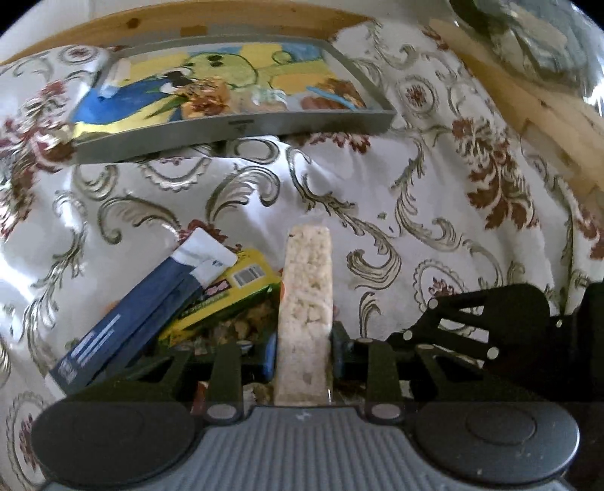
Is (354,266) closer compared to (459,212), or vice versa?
(354,266)

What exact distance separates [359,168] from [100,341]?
0.921ft

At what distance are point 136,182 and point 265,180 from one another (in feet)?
0.344

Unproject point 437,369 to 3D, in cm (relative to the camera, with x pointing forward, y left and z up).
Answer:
(7.5, -4.1, -3.3)

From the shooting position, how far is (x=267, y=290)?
20.8 centimetres

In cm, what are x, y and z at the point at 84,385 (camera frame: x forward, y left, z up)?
(12.3, 14.0, -7.8)

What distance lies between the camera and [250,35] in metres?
0.341

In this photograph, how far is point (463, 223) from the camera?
29.9 cm

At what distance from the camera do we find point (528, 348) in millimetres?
117

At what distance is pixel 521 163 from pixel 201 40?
51.9 cm

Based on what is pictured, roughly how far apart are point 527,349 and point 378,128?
0.279 meters

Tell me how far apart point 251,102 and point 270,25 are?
0.988 ft

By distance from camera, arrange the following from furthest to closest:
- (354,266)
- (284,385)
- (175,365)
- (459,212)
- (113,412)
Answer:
1. (459,212)
2. (354,266)
3. (284,385)
4. (175,365)
5. (113,412)

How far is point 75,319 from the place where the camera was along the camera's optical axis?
16.7 cm

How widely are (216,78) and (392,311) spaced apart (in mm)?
335

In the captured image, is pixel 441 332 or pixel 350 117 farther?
pixel 350 117

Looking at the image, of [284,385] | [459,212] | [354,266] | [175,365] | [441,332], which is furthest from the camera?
[459,212]

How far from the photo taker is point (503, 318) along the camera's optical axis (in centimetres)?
13.5

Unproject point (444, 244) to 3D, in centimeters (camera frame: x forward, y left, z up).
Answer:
(28.1, -15.4, 1.9)

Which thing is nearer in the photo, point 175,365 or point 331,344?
point 175,365

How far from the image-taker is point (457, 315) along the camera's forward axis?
6.25 inches

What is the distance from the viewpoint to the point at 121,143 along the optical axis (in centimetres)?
19.7

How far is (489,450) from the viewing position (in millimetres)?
38
